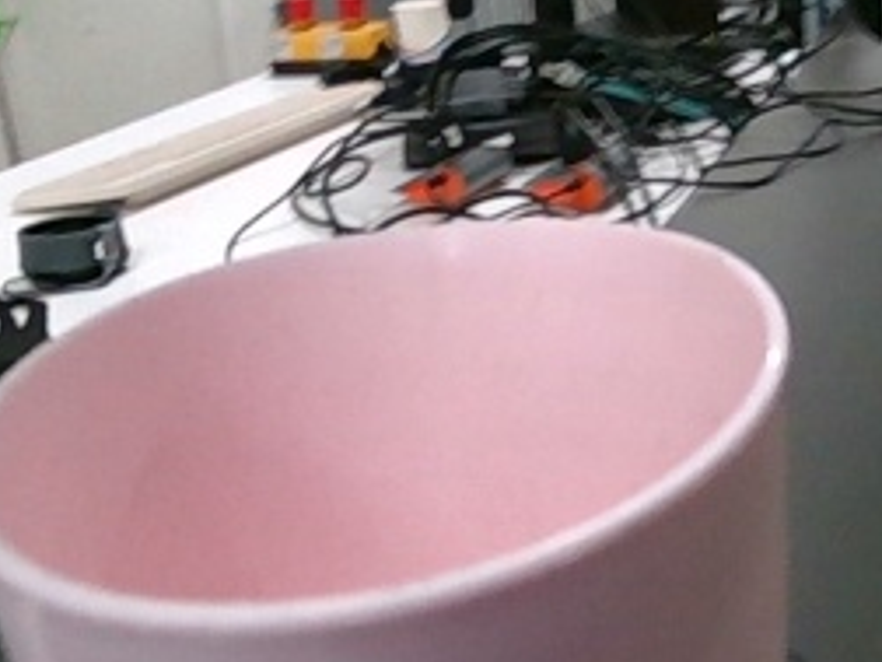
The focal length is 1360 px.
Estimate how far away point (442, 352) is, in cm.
13.7
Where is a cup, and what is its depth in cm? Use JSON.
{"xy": [411, 600], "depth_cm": 7.7}
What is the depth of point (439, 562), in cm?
14.3
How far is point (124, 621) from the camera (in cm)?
7.8
